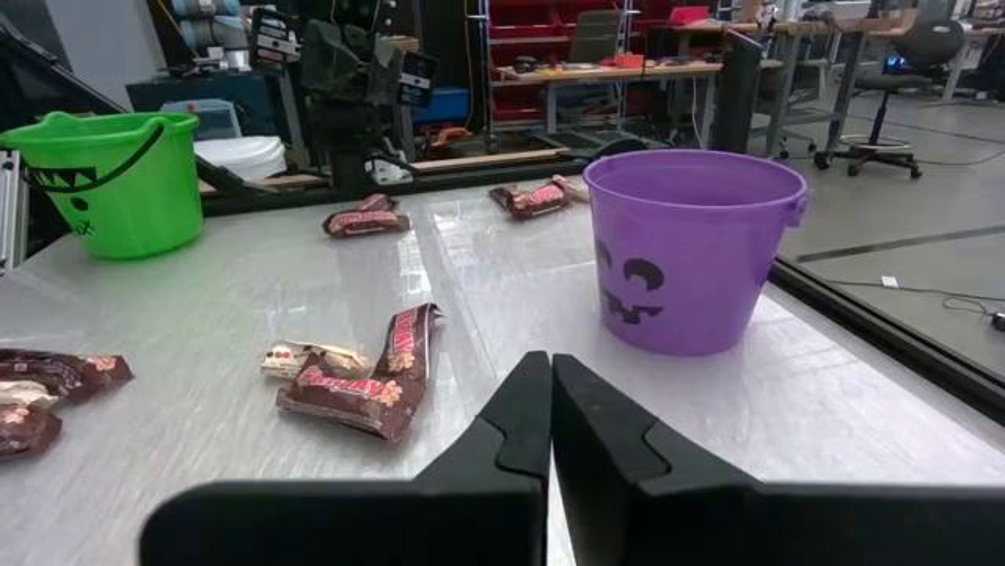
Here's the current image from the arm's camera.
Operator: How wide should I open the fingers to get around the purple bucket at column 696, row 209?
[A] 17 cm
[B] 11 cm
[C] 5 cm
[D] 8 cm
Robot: [B]
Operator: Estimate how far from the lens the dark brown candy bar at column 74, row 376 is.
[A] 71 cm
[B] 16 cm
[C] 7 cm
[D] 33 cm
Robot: [D]
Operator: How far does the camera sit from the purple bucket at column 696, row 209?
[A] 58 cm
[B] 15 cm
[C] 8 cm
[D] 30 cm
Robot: [D]
